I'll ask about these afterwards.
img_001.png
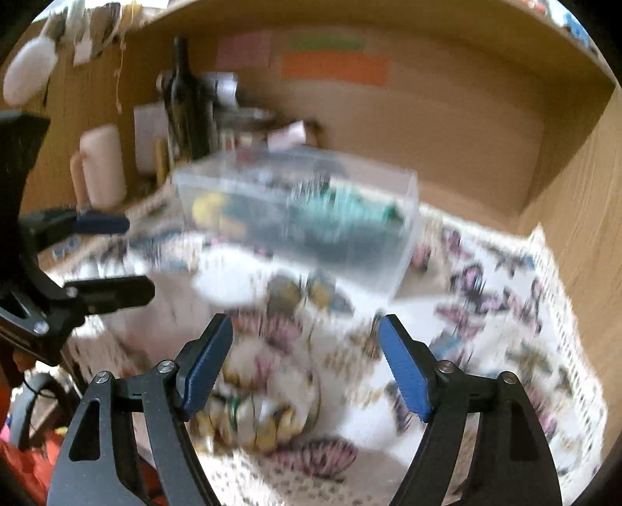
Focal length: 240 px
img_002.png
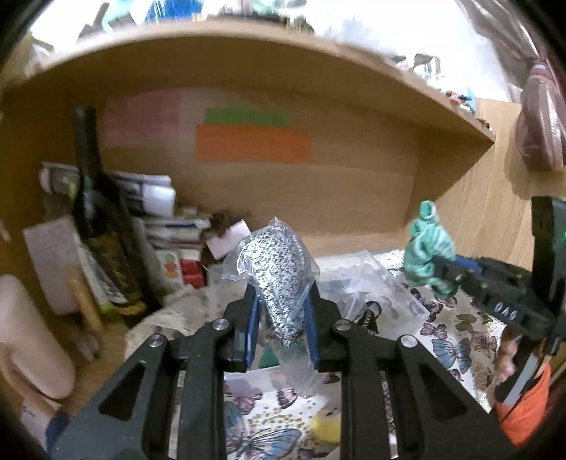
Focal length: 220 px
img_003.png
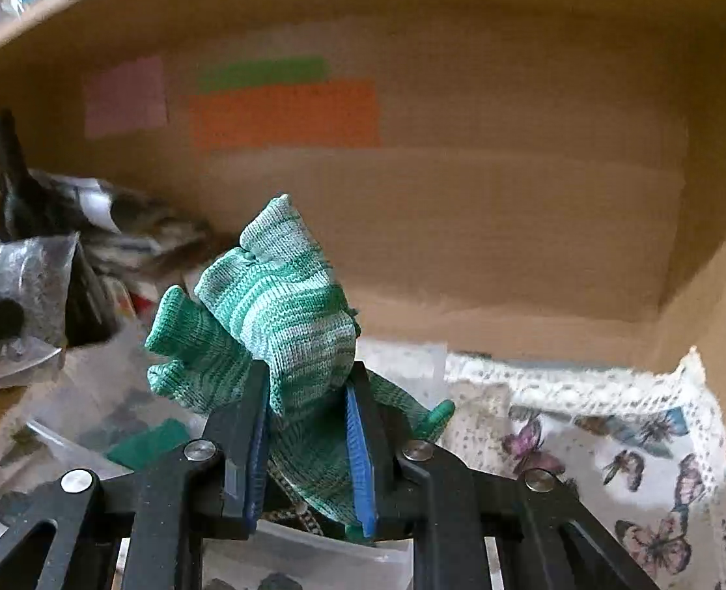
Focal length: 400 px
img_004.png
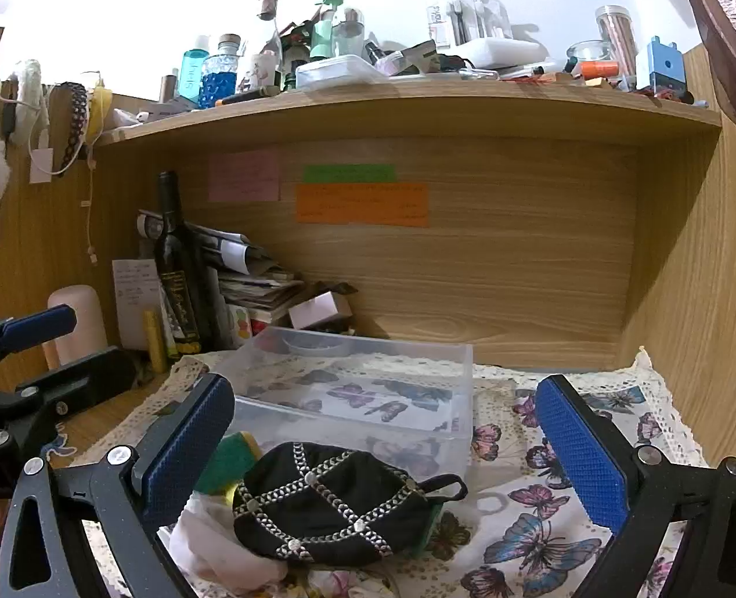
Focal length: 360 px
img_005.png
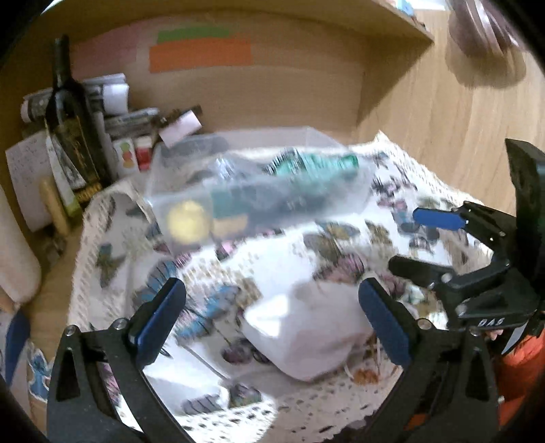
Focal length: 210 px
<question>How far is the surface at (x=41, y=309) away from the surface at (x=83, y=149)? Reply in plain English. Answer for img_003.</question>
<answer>~400 millimeters</answer>
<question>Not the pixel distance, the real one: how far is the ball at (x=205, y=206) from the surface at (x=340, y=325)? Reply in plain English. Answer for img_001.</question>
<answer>Approximately 181 millimeters.</answer>
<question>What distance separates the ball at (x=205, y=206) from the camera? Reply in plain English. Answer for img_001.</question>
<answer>It's roughly 237 millimeters from the lens.</answer>
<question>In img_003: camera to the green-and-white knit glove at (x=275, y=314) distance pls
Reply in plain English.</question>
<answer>I'd say 107 millimeters.</answer>
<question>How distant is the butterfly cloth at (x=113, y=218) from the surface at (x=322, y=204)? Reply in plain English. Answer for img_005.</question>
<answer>Around 276 millimeters.</answer>
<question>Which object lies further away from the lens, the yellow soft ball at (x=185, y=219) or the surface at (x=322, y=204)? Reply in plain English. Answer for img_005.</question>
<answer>The surface at (x=322, y=204), I'd say.</answer>
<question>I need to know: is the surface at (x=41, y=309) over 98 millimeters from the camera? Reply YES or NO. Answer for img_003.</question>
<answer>YES.</answer>
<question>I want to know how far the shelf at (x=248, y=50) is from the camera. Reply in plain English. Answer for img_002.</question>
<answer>Somewhere near 145 millimeters.</answer>
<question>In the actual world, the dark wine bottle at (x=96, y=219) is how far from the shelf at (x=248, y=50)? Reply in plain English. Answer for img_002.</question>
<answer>Around 217 millimeters.</answer>
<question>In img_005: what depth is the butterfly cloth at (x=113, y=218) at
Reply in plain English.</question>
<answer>225 millimeters.</answer>
